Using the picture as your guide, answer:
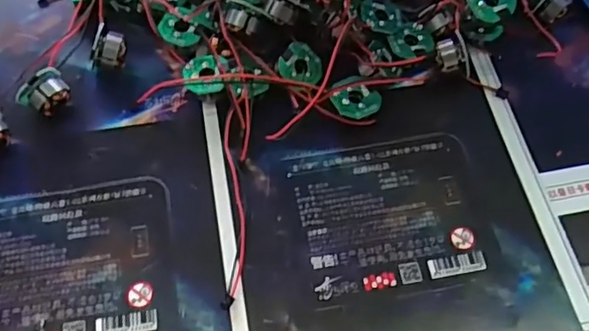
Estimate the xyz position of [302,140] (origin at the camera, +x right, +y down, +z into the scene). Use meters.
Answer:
(0.003, -0.011, 0.249)

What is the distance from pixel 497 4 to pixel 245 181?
13.7 cm

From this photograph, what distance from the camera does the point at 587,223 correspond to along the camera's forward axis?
23.4 cm

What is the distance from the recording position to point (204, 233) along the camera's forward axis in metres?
0.229

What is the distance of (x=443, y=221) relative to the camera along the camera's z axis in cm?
23.3

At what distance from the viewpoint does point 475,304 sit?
0.715ft

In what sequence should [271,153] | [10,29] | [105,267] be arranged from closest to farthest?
[105,267] → [271,153] → [10,29]

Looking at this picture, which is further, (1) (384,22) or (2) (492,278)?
(1) (384,22)

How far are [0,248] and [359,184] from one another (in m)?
0.145

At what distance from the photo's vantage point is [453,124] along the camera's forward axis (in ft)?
0.840

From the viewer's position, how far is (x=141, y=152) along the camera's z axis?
24.6 cm

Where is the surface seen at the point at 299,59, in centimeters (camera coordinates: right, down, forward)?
(0.2, -4.7, 25.2)

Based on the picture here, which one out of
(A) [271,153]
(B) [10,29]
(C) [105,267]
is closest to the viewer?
(C) [105,267]

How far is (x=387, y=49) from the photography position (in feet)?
0.839

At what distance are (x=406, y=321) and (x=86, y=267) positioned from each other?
0.124 m

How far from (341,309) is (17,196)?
138 mm

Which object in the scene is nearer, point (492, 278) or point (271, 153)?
point (492, 278)

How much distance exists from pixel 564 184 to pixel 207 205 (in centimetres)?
15.0

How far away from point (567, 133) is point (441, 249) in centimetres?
8.3

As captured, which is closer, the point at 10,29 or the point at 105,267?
the point at 105,267

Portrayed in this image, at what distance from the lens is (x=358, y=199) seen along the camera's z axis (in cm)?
23.7

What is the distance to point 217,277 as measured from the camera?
0.220m

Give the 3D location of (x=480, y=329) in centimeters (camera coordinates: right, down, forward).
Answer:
(6.9, 6.1, 21.4)
